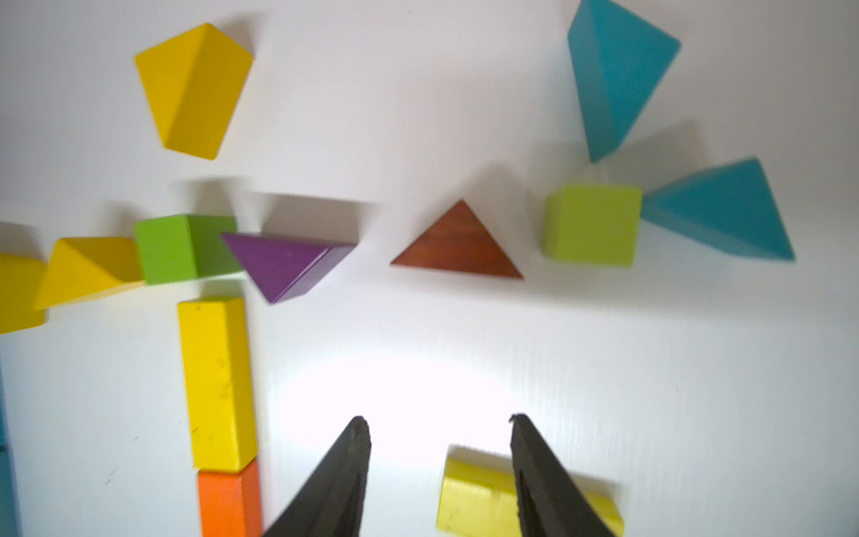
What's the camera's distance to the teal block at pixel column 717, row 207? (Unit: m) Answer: It's about 0.125 metres away.
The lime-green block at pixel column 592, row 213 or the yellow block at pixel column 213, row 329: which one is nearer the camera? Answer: I'd say the lime-green block.
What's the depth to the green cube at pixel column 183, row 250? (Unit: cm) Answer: 14.9 centimetres, roughly.
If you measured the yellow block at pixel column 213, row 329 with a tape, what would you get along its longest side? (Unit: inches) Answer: Roughly 3.7 inches at its longest.
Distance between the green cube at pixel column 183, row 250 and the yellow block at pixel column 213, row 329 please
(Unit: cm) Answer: Best guess: 4.3 centimetres.
